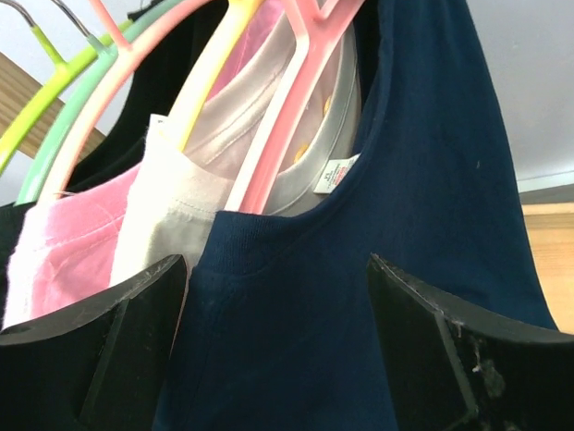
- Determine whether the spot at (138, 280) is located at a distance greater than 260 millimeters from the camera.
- no
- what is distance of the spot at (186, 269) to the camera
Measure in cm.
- approximately 14 centimeters
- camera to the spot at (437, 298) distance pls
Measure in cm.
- approximately 10 centimeters
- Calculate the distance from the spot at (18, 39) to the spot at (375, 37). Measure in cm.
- approximately 43 centimeters
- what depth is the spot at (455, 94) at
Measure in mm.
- approximately 293 millimeters
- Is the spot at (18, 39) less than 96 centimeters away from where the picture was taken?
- yes
